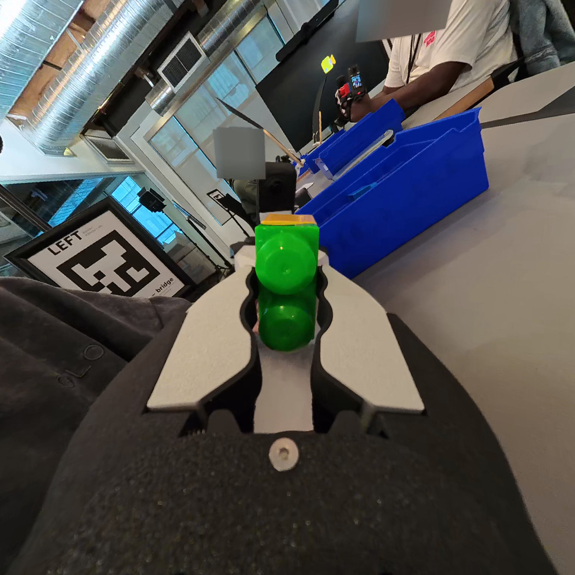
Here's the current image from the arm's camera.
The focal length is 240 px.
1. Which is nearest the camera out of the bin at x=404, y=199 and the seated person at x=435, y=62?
Should be the bin.
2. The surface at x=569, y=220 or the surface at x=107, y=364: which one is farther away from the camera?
the surface at x=107, y=364
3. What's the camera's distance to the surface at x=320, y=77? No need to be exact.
3.15 m, roughly.
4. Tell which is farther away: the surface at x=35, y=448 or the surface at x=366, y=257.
The surface at x=366, y=257 is further.
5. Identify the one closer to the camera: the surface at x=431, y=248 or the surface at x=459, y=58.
Pretty sure it's the surface at x=431, y=248.
